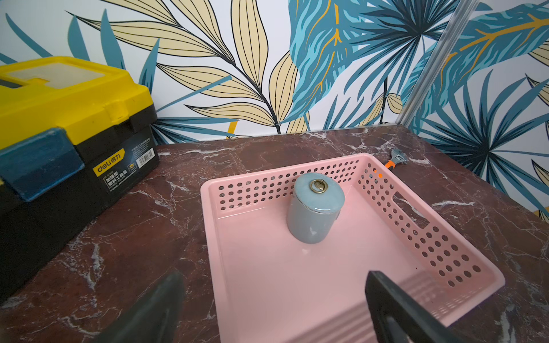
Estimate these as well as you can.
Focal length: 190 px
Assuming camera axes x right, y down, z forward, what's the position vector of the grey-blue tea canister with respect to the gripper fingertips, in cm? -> 6.3, -0.8, 18.2
